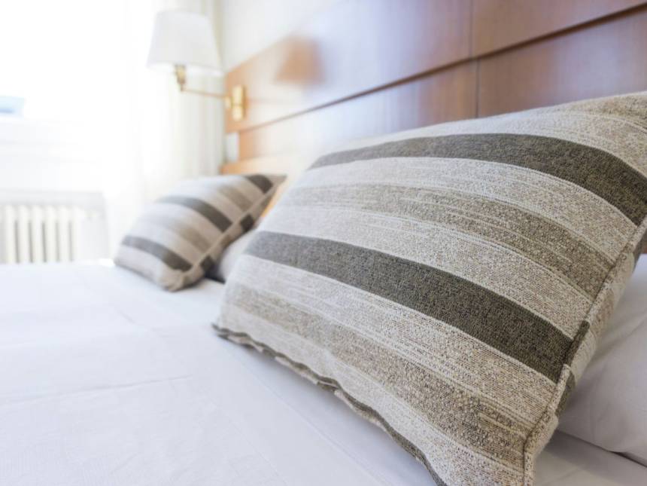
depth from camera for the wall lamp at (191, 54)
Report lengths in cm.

194.5 centimeters.

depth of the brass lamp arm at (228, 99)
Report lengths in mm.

2177 millimeters.

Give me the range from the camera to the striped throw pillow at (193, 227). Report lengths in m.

1.447 meters.

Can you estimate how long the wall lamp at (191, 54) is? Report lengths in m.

0.364 meters.

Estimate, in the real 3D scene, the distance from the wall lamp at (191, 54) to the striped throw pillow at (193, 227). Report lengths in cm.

69.6 centimeters.

